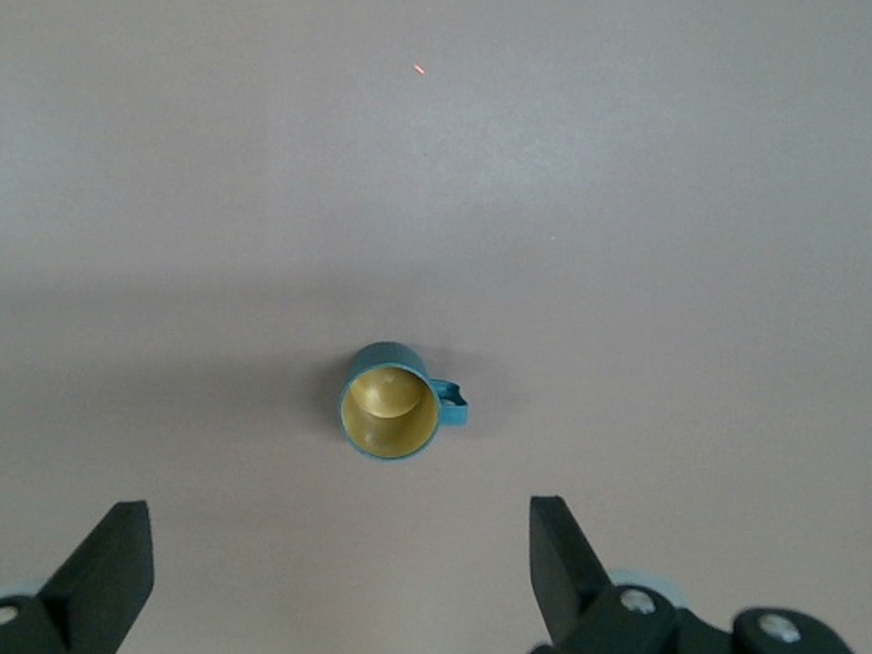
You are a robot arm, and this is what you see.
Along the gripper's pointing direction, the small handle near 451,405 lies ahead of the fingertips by 0.380 m.
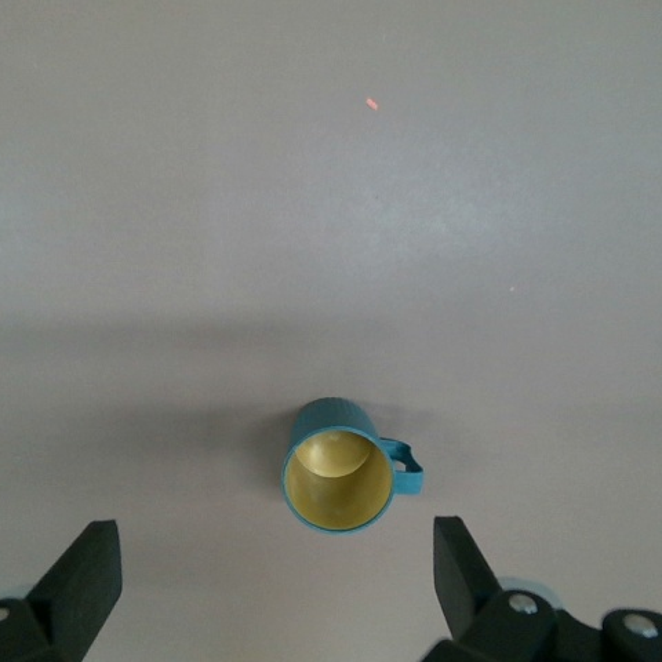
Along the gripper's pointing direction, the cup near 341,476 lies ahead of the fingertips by 0.303 m.
